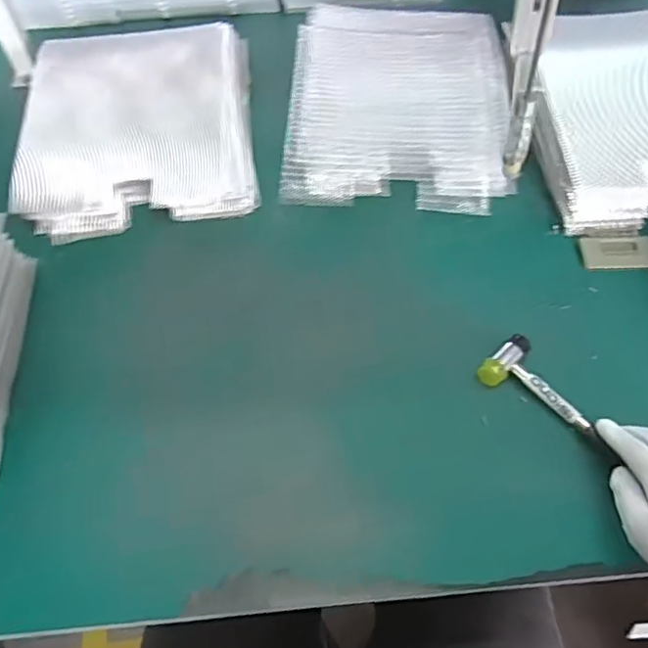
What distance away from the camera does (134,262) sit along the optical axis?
0.713 metres

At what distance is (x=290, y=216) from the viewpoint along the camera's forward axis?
0.748 meters

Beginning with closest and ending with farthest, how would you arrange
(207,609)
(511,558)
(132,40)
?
1. (207,609)
2. (511,558)
3. (132,40)

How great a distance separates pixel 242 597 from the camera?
1.611 feet

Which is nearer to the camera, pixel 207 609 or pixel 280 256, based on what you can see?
pixel 207 609

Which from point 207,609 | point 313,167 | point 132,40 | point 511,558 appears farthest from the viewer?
point 132,40

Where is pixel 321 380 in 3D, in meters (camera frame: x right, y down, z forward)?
(-0.003, 0.075, 0.761)

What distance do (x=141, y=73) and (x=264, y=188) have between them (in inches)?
9.05

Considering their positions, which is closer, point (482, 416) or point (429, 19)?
point (482, 416)

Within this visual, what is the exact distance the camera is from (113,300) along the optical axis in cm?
70.9

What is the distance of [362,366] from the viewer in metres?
0.753

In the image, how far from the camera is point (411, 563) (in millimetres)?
688

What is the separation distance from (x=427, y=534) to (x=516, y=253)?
35.5 cm

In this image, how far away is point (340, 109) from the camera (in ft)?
2.384

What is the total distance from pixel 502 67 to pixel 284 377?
0.510 metres

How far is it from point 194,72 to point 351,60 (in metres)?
0.212

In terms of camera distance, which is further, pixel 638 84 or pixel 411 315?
pixel 638 84

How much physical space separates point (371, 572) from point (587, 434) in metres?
0.313

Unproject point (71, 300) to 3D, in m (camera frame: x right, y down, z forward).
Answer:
(-0.304, -0.029, 0.686)

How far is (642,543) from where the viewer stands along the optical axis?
1.537 feet

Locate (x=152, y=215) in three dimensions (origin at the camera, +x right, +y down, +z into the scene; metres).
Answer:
(-0.214, -0.135, 0.709)

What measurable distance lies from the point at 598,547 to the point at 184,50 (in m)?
0.796

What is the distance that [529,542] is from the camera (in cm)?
63.4
